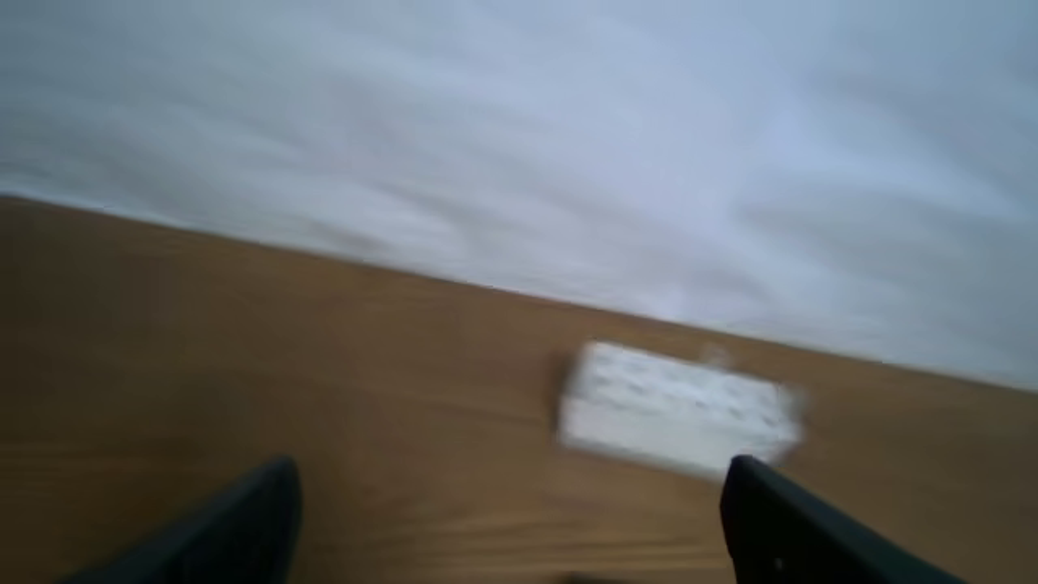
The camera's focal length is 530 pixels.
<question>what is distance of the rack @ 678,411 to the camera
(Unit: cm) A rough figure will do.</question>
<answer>43</answer>
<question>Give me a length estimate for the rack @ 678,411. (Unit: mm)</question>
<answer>207</answer>
